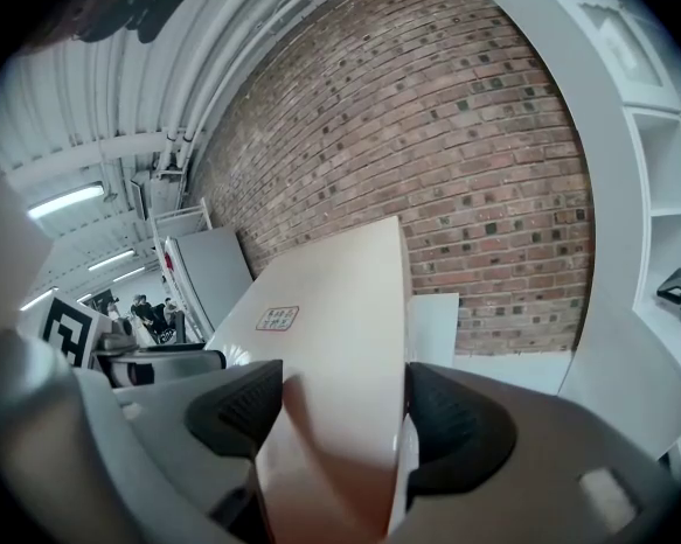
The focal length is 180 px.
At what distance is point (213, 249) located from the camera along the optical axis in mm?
1231

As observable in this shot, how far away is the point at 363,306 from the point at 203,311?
1.46 m

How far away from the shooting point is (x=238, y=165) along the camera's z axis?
1.18 meters

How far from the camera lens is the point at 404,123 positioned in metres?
0.55

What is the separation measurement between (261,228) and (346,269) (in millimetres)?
1316

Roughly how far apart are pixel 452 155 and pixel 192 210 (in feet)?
7.67

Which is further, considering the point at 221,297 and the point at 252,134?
the point at 221,297

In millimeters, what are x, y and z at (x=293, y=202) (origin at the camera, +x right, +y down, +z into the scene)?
(-277, -413, 995)

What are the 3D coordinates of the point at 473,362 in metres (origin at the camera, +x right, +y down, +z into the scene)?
(0.640, 0.432, 0.663)

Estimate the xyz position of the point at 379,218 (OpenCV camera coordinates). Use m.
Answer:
(0.169, -0.236, 0.753)

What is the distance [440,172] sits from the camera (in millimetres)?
552

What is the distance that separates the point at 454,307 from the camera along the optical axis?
0.55 metres

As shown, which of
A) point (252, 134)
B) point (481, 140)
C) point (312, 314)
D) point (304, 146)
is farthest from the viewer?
point (252, 134)

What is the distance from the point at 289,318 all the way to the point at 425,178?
2.327 ft

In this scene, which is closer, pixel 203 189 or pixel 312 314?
pixel 312 314

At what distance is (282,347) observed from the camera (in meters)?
0.11

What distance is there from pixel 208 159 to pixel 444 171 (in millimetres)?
2173

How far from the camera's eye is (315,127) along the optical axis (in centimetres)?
74.8

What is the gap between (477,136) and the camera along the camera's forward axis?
0.43 meters

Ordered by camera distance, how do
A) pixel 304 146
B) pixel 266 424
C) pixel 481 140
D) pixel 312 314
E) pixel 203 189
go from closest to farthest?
pixel 266 424 → pixel 312 314 → pixel 481 140 → pixel 304 146 → pixel 203 189

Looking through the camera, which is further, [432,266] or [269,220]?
[269,220]

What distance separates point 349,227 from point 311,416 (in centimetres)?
83.2

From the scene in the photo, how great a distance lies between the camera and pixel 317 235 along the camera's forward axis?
981 millimetres
